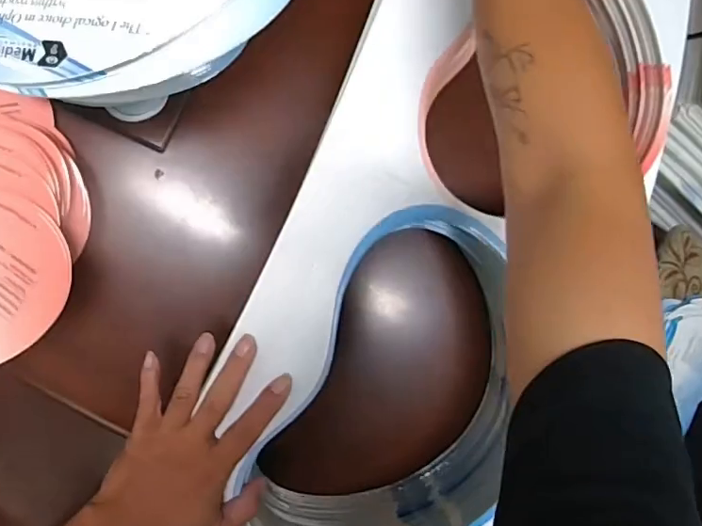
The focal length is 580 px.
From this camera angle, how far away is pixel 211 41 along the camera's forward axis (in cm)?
31.3

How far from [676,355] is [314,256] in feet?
2.85

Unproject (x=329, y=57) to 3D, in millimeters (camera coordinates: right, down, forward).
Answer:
(-15, -207, 562)

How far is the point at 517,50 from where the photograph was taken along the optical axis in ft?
0.92

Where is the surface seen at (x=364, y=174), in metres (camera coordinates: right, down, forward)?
(0.011, -0.062, 0.411)

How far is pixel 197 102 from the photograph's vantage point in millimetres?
505

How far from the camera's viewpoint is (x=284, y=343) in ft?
1.35

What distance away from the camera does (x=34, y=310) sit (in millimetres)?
403

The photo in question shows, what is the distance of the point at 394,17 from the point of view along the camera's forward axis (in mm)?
408

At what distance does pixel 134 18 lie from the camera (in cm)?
28.9

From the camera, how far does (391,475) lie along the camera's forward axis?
54.6 centimetres

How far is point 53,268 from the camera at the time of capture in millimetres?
405

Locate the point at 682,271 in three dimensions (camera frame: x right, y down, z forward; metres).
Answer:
(0.647, 0.029, 0.975)
